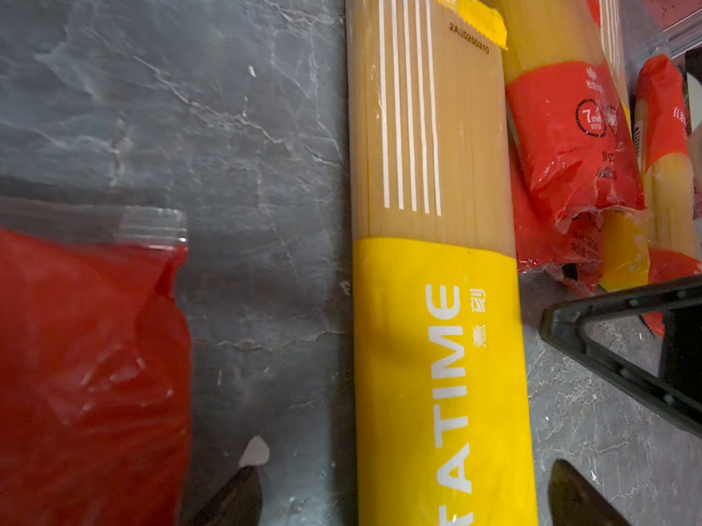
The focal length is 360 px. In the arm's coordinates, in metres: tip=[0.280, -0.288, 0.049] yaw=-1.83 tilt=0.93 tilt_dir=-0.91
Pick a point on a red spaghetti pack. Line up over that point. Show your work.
Red spaghetti pack: at (44, 345)
Spot straight below the gripper: (327, 457)
Gap right in the picture ≈ -0.073 m
Gap up in the picture ≈ 0.032 m
Picture right, in the arm's axes = (cos(yaw), sin(yaw)) = (cos(-1.83), sin(-1.83)) = (-0.256, -0.967)
Picture up, in the arm's axes = (-sin(yaw), cos(yaw)) = (0.967, -0.256)
Move = gap right · picture right + gap up · picture up = -0.073 · (-0.256, -0.967) + 0.032 · (0.967, -0.256) = (0.050, 0.062) m
Target = tip + move = (0.280, -0.288) + (0.050, 0.062) = (0.330, -0.226) m
Length of the move = √(0.050² + 0.062²) = 0.080 m
Lined up before moving (within 0.02 m)? 0.080 ≥ 0.02, so no
